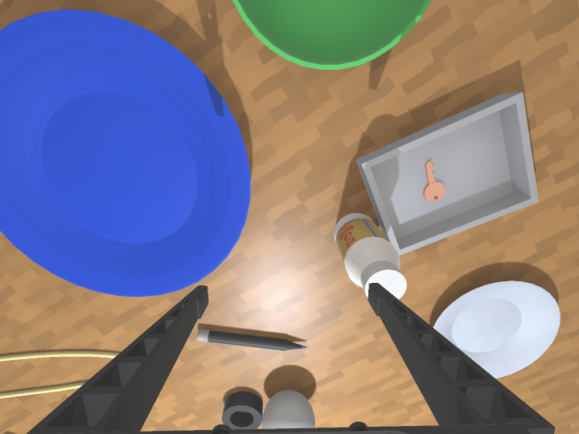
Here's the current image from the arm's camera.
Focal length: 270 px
Q: Which would the camera see as farther away: the ball at (x=288, y=411) or the bottle at (x=368, y=255)?
A: ball
Q: please estimate depth for the marker at (x=247, y=340)
Measure in millimeters.
A: 326
Q: what depth is the plate at (x=115, y=156) at
Measure in millimeters.
A: 256
Q: Find the distance between the tray at (x=465, y=167) and the camera. Measure in millimeters.
A: 262
Q: Checking: how far is the key at (x=433, y=185) from my camera right now? Measure in millimeters.
A: 264
Q: From this vantage point, how far off is point (x=97, y=340)? Measure in millimeters.
A: 339
Q: Please report the distance between the lens and point (x=525, y=2). Measure in millimeters.
A: 218
